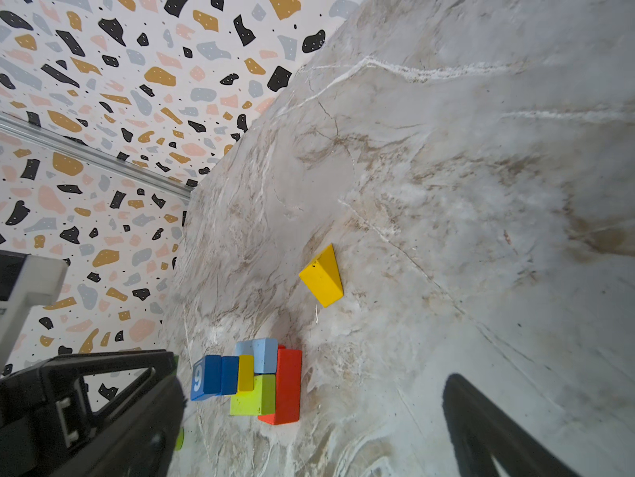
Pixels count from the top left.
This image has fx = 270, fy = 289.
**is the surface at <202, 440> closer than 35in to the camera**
yes

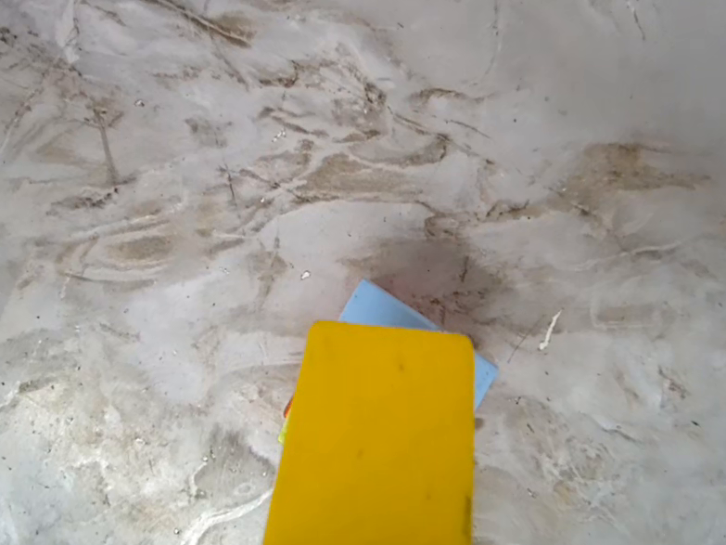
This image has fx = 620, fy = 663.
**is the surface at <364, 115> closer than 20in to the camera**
yes

